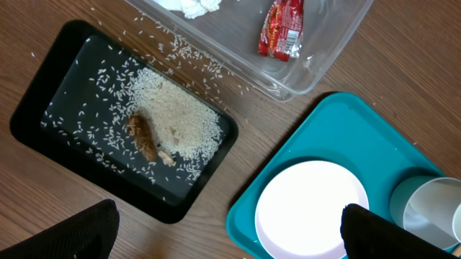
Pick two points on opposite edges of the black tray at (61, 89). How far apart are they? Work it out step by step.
Real size ≈ 28.3 cm
Edges: (37, 72), (208, 179)
Size in pixels = sqrt((208 - 37)^2 + (179 - 72)^2) = 202 px
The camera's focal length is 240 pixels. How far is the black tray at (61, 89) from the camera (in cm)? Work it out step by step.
Distance from the camera = focal length * real size / size in pixels = 240 * 28.3 / 202 = 33.6 cm
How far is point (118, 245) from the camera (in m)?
0.387
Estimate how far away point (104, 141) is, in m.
0.358
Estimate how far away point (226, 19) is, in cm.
34.4
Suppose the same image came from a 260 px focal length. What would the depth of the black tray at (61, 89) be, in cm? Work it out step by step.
Distance from the camera = focal length * real size / size in pixels = 260 * 28.3 / 202 = 36.4 cm
